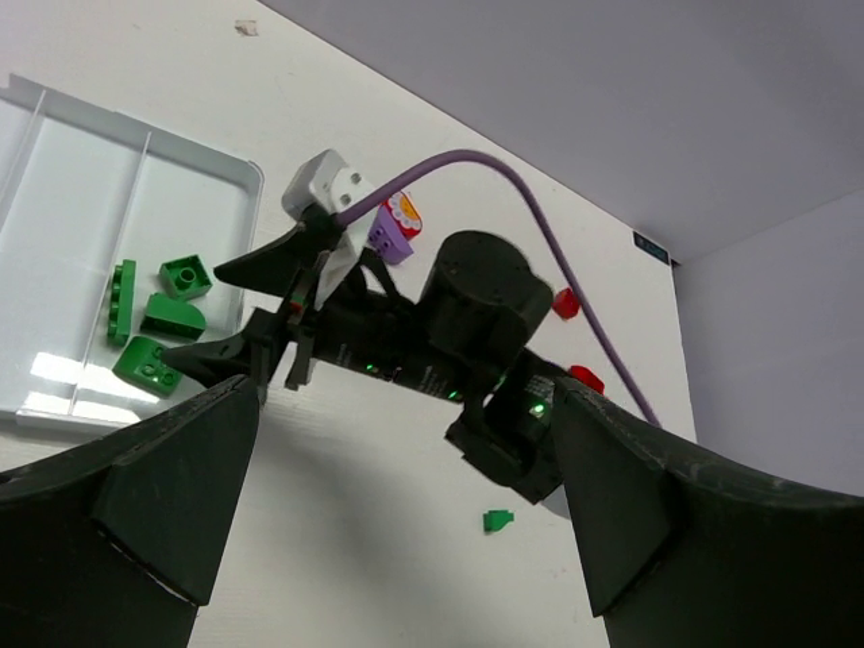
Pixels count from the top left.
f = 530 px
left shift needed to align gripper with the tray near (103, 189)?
yes
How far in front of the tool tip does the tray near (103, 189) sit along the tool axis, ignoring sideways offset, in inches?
11.9 inches
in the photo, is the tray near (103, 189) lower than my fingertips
no
